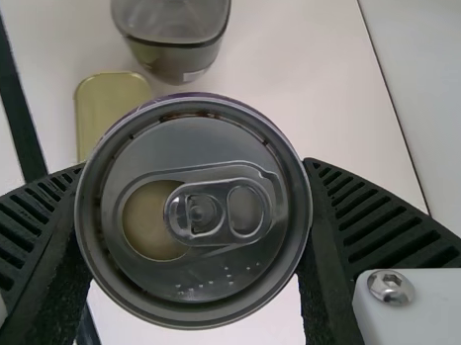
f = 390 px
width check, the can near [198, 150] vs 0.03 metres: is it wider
Yep
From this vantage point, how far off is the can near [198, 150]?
0.092 metres
